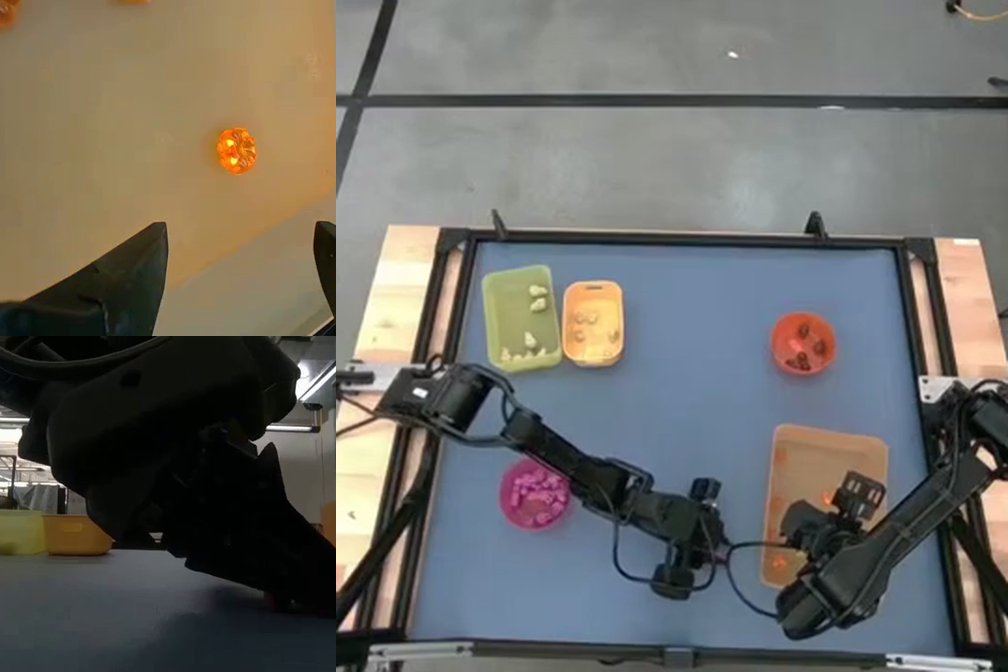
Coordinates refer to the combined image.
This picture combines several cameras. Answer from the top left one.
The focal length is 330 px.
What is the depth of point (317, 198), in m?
0.222
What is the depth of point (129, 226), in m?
0.163
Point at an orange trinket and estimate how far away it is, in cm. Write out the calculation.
Location: (236, 150)
Endpoints: (236, 127), (236, 173)
Size in pixels = 173 - 127 = 46 px
Real size ≈ 2.4 cm
Depth = focal length × real size / size in pixels = 330 × 2.4 / 46 = 17.2 cm
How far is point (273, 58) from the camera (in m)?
0.172
